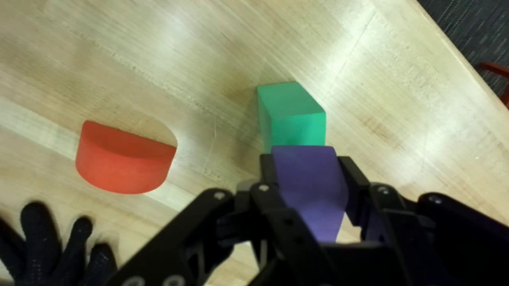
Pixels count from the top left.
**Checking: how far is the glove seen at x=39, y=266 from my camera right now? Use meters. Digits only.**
0.294

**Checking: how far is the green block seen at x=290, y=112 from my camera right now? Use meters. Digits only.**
0.192

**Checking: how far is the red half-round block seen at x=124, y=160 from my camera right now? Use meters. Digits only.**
0.232

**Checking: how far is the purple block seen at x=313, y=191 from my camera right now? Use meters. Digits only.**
0.144

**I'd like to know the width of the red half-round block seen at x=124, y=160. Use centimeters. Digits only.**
5.2

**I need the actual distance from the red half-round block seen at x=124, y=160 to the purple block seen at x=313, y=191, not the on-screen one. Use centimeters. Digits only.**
15.9

